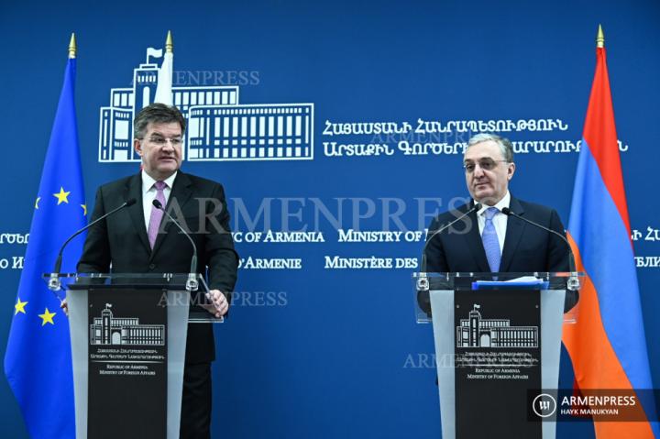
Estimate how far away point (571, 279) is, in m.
2.373
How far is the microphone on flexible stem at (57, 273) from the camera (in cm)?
247.5
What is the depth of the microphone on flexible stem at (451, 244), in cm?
240.4
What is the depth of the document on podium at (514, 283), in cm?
233.6
